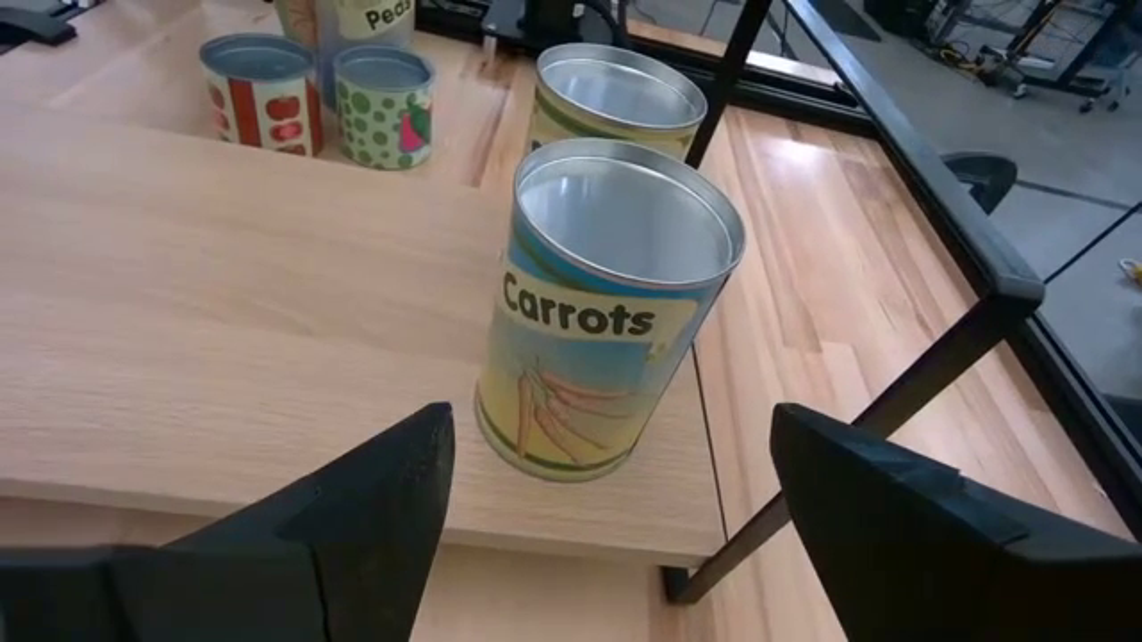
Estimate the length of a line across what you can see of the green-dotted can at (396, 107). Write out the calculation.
True size ≈ 5.9 cm
Opposite edges: (338, 107), (430, 107)
Size in the image = 430 − 338 = 92 px
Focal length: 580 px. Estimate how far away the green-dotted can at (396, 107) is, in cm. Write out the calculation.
Depth = focal length × true size / size in the image = 580 × 5.9 / 92 = 37.2 cm
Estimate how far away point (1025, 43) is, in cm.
333.8
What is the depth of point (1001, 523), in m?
0.062
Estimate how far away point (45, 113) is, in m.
0.291
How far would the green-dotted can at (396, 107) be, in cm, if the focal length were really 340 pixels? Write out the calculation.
Depth = focal length × true size / size in the image = 340 × 5.9 / 92 = 21.8 cm
